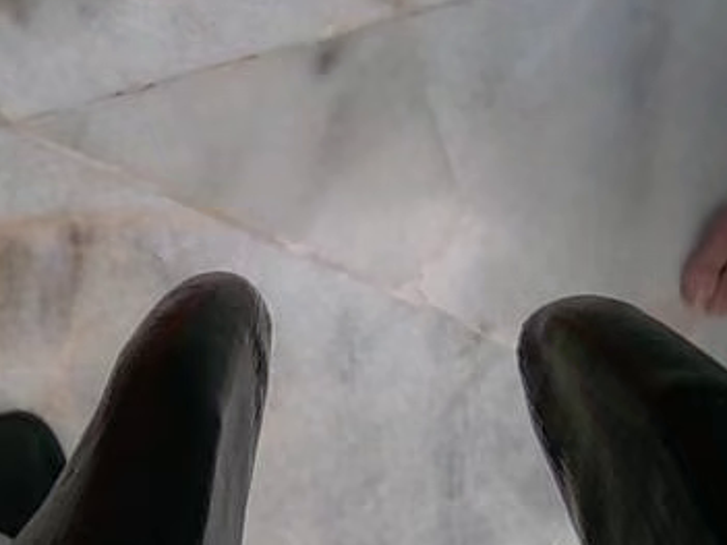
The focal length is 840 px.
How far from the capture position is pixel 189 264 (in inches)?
25.40

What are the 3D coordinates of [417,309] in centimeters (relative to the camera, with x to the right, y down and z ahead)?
(4.2, 3.0, 67.4)

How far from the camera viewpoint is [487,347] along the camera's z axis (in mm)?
683

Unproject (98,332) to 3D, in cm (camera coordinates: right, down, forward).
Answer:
(-20.4, 4.6, 63.2)

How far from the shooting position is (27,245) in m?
0.624

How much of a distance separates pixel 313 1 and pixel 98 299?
0.285 m

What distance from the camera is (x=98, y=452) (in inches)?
2.60

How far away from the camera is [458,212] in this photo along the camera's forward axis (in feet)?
2.247

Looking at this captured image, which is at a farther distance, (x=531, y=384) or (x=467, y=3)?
(x=467, y=3)

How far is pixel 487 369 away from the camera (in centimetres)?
68.2

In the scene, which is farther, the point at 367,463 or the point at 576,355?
the point at 367,463

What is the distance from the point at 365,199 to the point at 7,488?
13.63 inches

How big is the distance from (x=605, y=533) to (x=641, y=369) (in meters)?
0.016

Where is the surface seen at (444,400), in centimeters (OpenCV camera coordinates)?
(6.4, 10.3, 67.4)

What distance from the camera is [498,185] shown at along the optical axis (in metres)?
0.693

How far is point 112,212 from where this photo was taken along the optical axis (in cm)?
63.6

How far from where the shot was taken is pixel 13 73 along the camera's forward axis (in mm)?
626

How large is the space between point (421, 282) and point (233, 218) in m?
0.157

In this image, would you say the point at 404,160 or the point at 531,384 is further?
the point at 404,160

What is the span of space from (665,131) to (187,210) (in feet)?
1.300

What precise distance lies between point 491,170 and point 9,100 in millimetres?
378
